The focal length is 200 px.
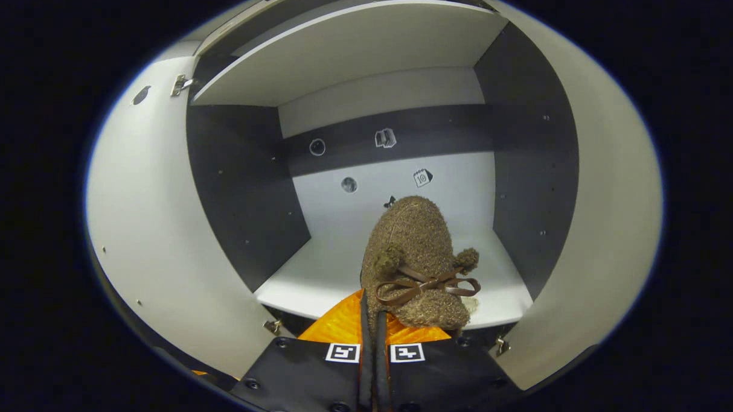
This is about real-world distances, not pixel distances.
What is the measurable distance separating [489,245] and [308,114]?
0.537m

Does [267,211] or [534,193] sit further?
[267,211]

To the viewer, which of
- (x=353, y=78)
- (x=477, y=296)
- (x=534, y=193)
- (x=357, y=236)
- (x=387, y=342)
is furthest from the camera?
(x=357, y=236)

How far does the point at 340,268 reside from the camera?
37.9 cm

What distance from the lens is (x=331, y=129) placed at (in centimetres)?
40.4

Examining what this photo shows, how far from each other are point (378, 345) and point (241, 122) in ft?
1.516

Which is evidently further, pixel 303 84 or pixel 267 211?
pixel 267 211

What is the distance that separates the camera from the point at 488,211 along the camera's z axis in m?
0.388

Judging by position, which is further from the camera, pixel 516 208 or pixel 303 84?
pixel 303 84

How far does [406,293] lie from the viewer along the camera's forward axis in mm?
100

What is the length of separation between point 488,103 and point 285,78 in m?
0.396

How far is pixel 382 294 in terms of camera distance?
0.354ft

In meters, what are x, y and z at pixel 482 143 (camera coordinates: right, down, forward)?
(0.244, -0.152, 0.333)

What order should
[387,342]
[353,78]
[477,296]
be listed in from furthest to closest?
[353,78]
[477,296]
[387,342]

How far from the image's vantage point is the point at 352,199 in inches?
18.29

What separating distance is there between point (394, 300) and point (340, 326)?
0.117 ft

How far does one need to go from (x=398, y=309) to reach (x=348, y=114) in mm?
419

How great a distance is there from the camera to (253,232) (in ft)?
1.134

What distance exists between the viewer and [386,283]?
0.361 ft

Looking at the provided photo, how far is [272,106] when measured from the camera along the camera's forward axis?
1.284 ft

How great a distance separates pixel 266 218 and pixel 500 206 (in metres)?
0.514

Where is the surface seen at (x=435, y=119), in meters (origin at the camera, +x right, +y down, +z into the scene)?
(0.140, -0.203, 0.341)

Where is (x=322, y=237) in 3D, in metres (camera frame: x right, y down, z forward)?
(-0.124, 0.102, 0.525)
